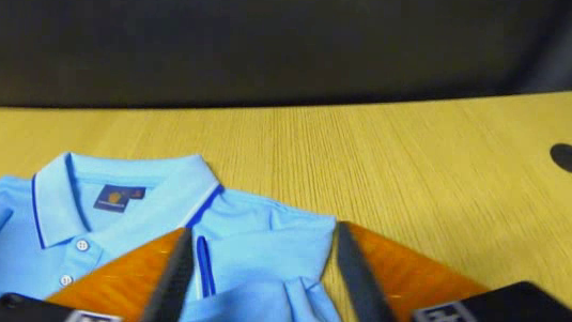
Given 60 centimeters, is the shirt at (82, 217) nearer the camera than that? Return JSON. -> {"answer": true}
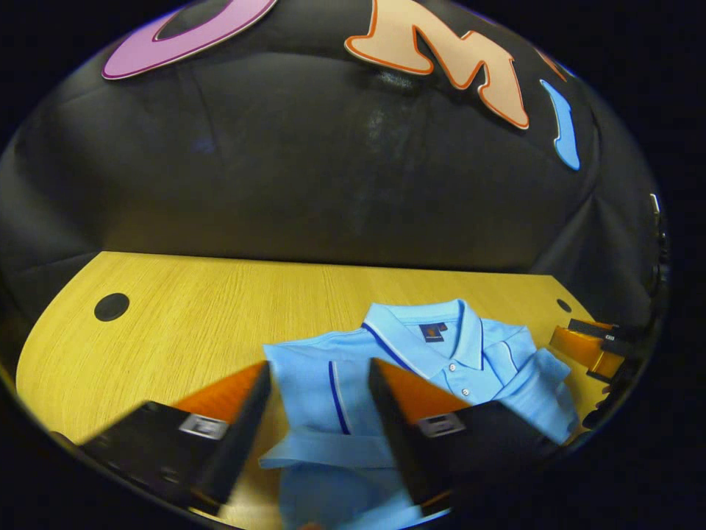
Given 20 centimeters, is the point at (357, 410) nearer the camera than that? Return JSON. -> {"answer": true}
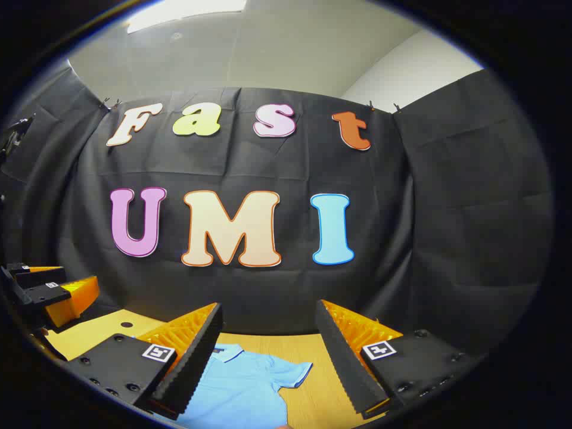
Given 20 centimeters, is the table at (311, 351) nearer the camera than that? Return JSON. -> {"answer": false}
